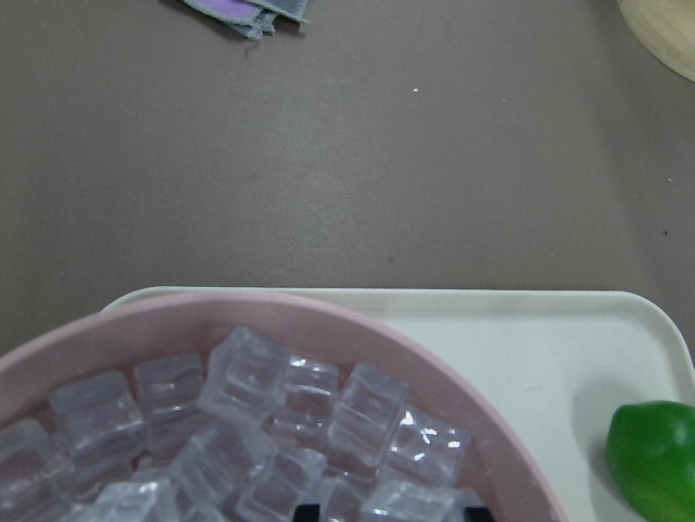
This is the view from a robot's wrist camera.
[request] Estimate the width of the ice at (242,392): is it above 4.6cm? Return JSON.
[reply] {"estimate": false}
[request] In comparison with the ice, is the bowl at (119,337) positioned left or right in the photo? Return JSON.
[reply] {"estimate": "left"}
